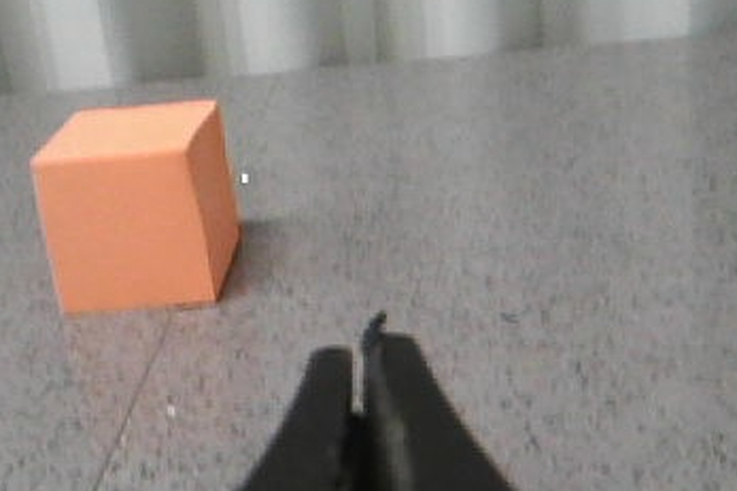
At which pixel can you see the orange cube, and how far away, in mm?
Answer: (134, 205), 386 mm
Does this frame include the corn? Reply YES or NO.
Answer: NO
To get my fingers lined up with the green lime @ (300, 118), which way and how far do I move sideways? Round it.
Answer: no green lime in this image
